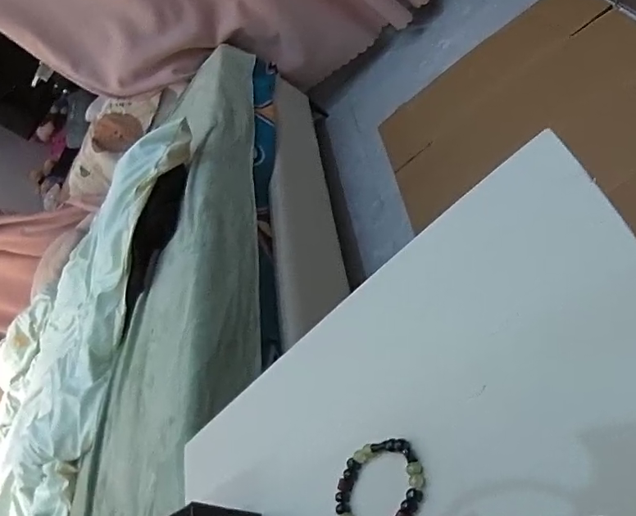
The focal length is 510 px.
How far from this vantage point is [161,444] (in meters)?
0.546

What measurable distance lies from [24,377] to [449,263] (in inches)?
63.13

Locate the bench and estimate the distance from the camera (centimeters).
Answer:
(561, 362), 20.7 centimeters

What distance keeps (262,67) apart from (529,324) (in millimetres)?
1458

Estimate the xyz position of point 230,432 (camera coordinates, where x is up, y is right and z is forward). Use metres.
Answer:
(-0.148, -0.079, 0.419)

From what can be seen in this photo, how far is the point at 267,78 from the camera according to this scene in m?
1.474

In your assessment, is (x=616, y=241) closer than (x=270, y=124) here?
Yes

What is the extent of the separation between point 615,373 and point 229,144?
0.952m

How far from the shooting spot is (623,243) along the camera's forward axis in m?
0.206

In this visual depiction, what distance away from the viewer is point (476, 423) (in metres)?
0.230

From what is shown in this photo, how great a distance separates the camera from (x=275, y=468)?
1.143 feet

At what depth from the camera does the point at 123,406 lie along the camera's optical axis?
71.6cm

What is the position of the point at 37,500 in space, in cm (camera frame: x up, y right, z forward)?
(-48.4, -66.3, 92.1)

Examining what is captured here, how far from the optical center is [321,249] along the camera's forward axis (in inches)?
39.35

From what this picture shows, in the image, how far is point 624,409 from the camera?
0.172 m

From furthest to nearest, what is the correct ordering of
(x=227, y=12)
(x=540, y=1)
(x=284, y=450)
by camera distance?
(x=227, y=12) → (x=540, y=1) → (x=284, y=450)

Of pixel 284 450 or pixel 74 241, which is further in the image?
pixel 74 241

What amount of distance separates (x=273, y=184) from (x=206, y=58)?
0.737 m
